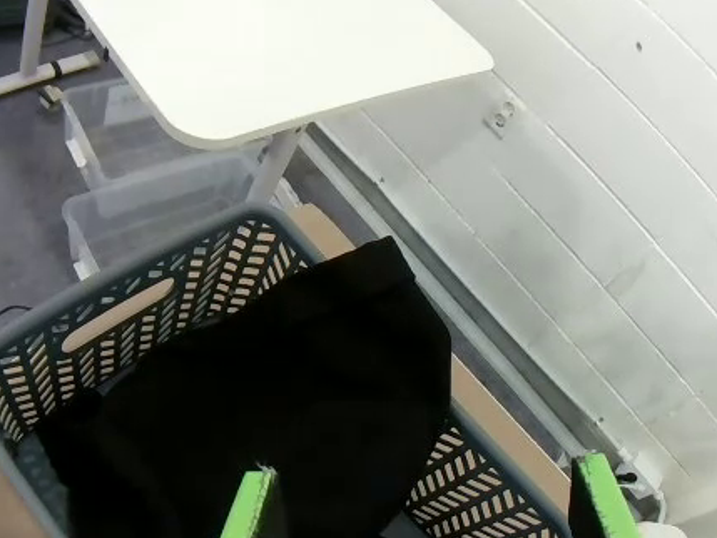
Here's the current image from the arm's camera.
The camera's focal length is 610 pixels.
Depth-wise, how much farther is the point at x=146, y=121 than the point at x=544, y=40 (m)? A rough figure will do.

About 0.4 m

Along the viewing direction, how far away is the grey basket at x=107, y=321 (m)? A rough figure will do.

About 0.3 m

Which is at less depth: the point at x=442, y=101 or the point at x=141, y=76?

The point at x=141, y=76

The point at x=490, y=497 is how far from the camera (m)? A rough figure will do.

About 0.4 m

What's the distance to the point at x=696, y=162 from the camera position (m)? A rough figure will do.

About 1.2 m

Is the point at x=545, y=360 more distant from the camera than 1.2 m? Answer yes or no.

Yes

